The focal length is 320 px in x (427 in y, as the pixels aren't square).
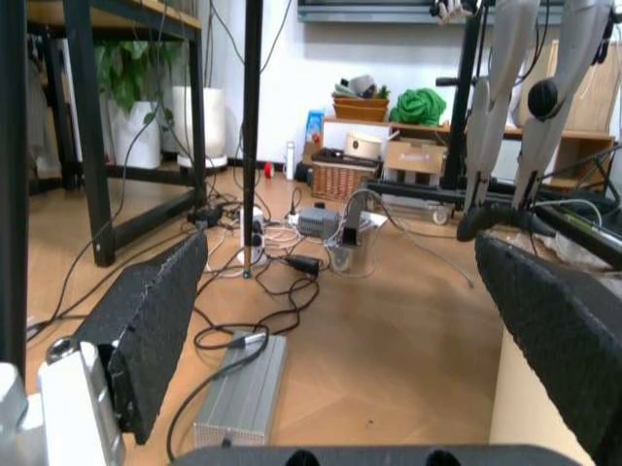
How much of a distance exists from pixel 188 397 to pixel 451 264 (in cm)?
113.7

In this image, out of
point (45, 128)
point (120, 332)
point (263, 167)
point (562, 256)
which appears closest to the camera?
point (120, 332)

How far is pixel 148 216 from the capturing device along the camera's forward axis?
1.418 meters

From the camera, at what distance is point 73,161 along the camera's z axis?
6.476 feet

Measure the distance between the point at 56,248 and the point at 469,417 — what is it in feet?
5.123

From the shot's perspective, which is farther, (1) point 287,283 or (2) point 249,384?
(1) point 287,283

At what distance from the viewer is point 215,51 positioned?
2.751m

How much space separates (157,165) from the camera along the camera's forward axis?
8.942 feet

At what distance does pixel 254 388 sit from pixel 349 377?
248mm

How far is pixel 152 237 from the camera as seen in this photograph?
142.8 centimetres

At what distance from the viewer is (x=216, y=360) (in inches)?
31.66

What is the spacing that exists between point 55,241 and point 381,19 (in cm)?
219.3

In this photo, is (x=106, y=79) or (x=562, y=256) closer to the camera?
(x=562, y=256)

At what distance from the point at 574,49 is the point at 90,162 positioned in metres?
1.601

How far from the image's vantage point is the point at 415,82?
2.406 meters

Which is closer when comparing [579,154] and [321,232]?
[321,232]

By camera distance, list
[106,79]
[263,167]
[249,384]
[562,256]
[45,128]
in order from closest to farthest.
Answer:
[249,384]
[562,256]
[45,128]
[106,79]
[263,167]

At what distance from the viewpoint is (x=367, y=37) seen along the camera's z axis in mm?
2419

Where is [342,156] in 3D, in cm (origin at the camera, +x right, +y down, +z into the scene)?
(21.1, -39.0, 208.2)

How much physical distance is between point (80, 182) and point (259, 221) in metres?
1.551

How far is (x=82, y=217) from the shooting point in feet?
5.304

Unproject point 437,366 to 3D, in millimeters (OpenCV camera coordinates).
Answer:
(341, 263, 844)

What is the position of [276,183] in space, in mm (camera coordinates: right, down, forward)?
(-262, -305, 2435)
